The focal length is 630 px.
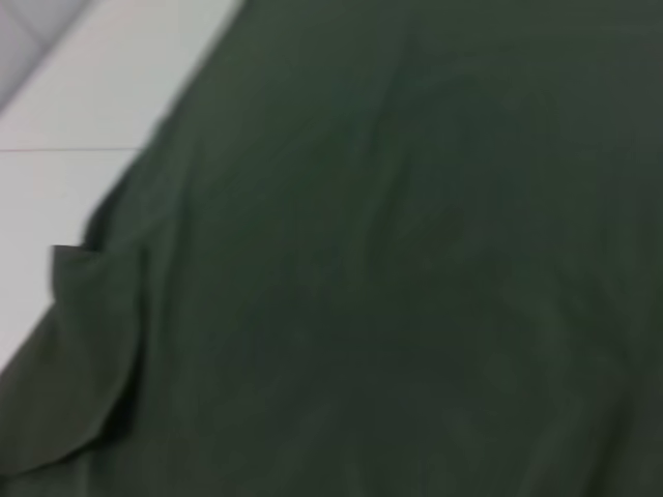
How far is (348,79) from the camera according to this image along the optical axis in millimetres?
542

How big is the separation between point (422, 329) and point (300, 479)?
10.8 centimetres

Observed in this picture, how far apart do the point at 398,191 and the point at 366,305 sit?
0.093 meters

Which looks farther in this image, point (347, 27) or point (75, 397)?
point (347, 27)

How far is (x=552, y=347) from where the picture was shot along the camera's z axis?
330mm

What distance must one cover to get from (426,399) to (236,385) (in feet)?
0.419

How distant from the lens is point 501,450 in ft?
1.021

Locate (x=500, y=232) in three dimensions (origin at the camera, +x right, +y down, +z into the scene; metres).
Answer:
(0.100, -0.011, 0.385)

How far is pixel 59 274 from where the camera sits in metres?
0.550

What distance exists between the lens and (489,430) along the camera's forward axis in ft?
1.048

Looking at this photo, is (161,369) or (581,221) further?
(161,369)

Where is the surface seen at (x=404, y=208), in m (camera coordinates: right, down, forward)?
(0.046, -0.028, 0.429)

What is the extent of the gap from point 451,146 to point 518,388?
18.9 centimetres

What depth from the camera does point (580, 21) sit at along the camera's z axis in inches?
18.30

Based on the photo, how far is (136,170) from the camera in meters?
0.598

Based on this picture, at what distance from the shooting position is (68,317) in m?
0.512

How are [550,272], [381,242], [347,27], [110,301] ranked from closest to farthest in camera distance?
[550,272] < [381,242] < [110,301] < [347,27]

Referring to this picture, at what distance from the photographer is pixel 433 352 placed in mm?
357

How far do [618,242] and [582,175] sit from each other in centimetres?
5.6

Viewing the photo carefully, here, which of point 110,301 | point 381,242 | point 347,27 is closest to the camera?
point 381,242

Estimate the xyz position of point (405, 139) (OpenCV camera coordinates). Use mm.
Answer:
(51, -83, 469)

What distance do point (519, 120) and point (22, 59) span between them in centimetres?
73.3

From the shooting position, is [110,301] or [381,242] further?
[110,301]
